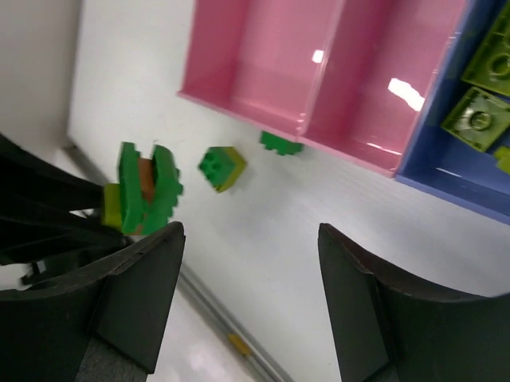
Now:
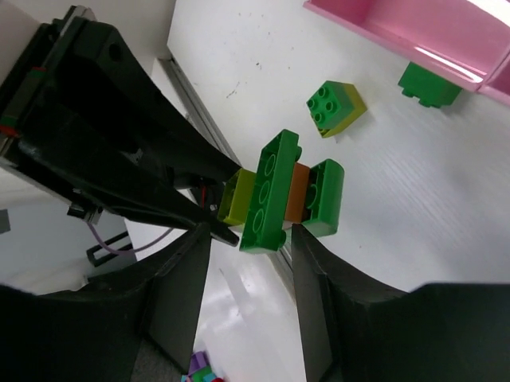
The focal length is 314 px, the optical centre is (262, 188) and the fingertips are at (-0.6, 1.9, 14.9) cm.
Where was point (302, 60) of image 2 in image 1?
[189, 133]
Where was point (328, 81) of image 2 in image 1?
[211, 147]
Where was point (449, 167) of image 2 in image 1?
[313, 196]
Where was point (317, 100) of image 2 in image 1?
[206, 163]
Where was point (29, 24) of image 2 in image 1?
out of view
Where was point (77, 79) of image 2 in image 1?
out of view
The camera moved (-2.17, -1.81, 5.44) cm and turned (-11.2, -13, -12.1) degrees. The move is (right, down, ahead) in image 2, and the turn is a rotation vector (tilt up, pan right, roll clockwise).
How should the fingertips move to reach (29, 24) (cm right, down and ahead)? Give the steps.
In image 1: out of view, so can't triangulate
Estimated depth ≈ 13.2 cm
Right of the camera = (x - centre x) × depth / focal length = (29 - 262) × 13.2 / 314 = -9.8 cm
Down from the camera = (y - centre y) × depth / focal length = (24 - 188) × 13.2 / 314 = -6.9 cm
Offset = (right, down, depth) - fingertips = (-9.8, -6.9, 13.2) - (-0.6, 1.9, 14.9) = (-9.2, -8.8, -1.7) cm
Between the fingers? no
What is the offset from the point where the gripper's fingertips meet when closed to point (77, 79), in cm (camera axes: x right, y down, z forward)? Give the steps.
In image 1: out of view, so can't triangulate
Estimated depth ≈ 14.3 cm
Right of the camera = (x - centre x) × depth / focal length = (77 - 262) × 14.3 / 314 = -8.4 cm
Down from the camera = (y - centre y) × depth / focal length = (79 - 188) × 14.3 / 314 = -5.0 cm
Offset = (right, down, depth) - fingertips = (-8.4, -5.0, 14.3) - (-0.6, 1.9, 14.9) = (-7.8, -6.9, -0.6) cm
Between the fingers? no
